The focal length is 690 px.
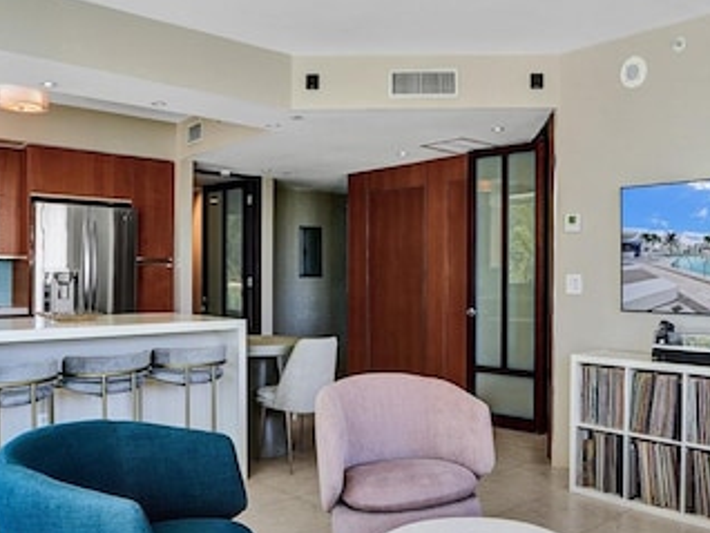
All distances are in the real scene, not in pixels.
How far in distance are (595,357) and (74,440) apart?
8.81 feet

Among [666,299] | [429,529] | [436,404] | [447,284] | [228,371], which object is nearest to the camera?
[429,529]

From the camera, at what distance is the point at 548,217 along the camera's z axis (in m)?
4.89

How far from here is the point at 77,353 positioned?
3.99m

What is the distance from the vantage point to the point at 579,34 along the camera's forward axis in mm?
4020

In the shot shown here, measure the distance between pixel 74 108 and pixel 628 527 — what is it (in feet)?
18.2

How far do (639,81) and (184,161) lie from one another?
14.4 feet

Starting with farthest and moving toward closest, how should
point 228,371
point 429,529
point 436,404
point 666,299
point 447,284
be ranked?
point 447,284 > point 228,371 > point 666,299 > point 436,404 > point 429,529

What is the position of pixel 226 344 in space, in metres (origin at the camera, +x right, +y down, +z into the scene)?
(-0.79, 0.49, 4.42)

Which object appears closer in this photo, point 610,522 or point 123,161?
point 610,522

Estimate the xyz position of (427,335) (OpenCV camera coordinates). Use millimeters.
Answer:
(675, 629, 6184)

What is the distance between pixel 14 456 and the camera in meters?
2.02

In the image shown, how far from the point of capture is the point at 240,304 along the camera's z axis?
7.87 meters

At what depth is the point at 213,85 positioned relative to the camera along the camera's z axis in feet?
14.2

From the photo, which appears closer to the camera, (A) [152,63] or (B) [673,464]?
(B) [673,464]

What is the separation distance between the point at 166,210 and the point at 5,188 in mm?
1335

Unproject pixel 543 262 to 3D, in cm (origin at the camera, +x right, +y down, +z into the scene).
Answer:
(144, -3, 512)

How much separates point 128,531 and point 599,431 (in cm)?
281

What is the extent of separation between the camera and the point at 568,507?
3.63 m

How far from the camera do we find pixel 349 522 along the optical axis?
2697mm

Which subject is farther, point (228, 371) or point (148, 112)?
point (148, 112)

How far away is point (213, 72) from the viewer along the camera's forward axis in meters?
4.32

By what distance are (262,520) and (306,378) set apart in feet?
3.35
